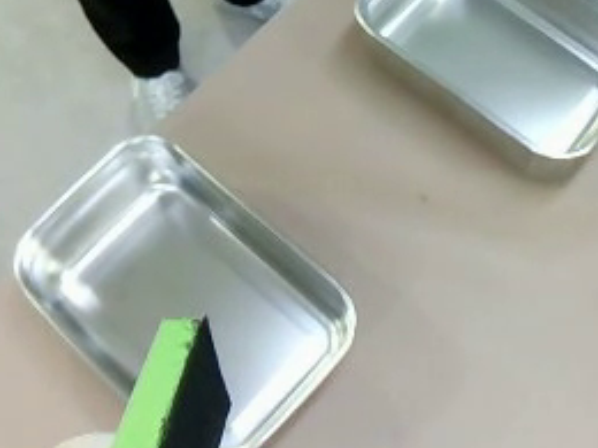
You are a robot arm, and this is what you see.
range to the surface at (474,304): 0.512m
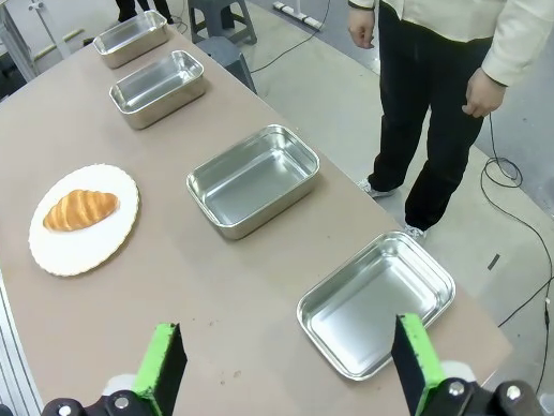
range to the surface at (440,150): 1.103m
